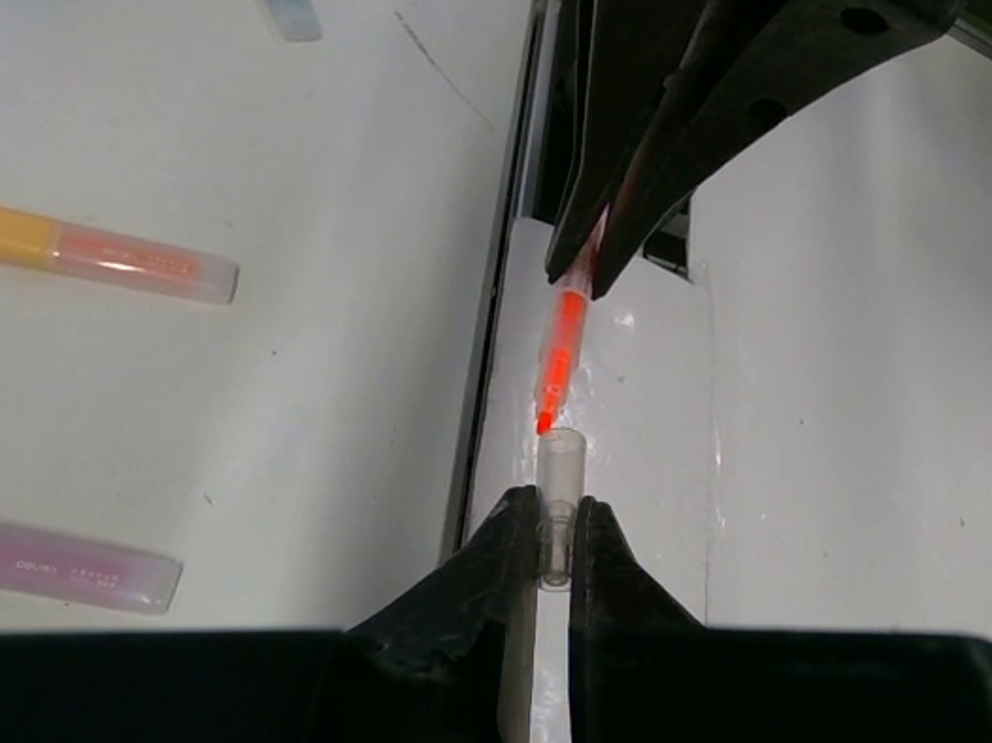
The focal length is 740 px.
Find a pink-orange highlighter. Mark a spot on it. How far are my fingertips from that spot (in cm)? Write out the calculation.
Where the fingertips would meet: pixel (558, 514), depth ~ 14.9 cm
Pink-orange highlighter: pixel (29, 240), depth ~ 32.6 cm
Ahead = object depth - fingertip depth = 32.6 - 14.9 = 17.7 cm
Right of the fingertips ~ -24.3 cm
Down from the fingertips ~ -10.2 cm
Total distance = sqrt(ahead**2 + right**2 + down**2) = sqrt(17.7**2 + (-24.3)**2 + (-10.2)**2) = 31.7 cm
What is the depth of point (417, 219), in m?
0.431
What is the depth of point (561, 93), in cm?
49.2
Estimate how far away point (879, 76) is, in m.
0.688
